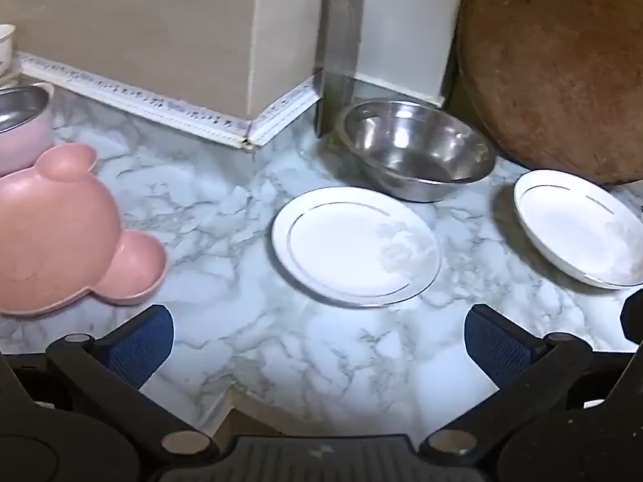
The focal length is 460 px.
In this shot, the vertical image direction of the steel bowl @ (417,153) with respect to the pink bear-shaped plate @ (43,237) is up.
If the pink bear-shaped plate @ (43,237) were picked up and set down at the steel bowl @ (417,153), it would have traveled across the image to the right.
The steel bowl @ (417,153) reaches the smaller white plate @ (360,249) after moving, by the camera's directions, 87 mm to the left, 106 mm down and 152 mm back.
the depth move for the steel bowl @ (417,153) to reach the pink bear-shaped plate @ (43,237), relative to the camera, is closer
